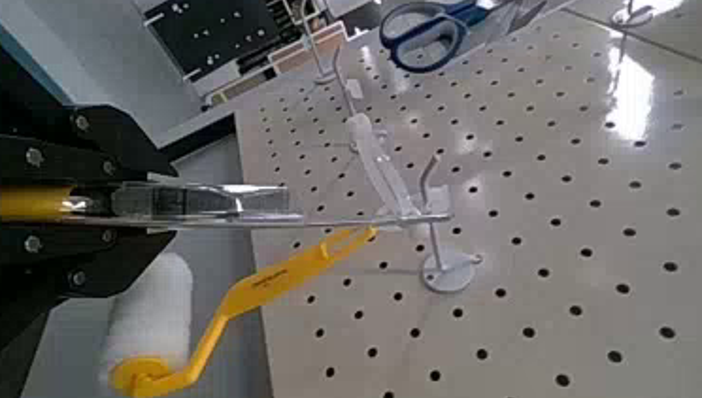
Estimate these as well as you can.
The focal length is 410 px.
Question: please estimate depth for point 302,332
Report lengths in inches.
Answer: 11.0 in

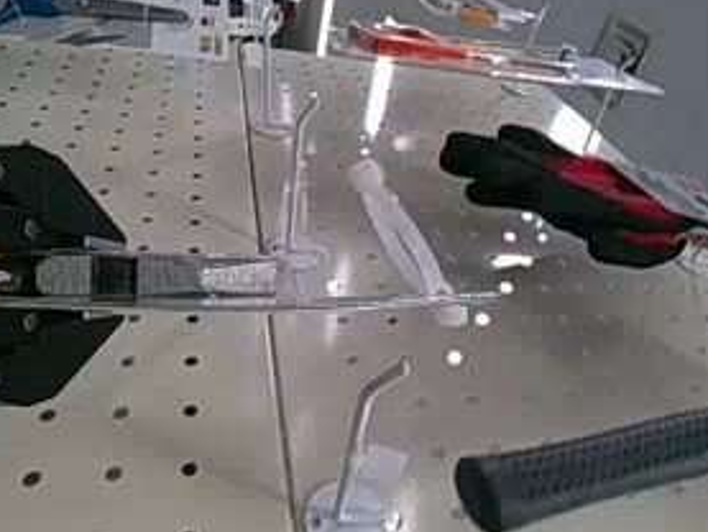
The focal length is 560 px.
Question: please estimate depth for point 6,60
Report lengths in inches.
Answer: 19.0 in

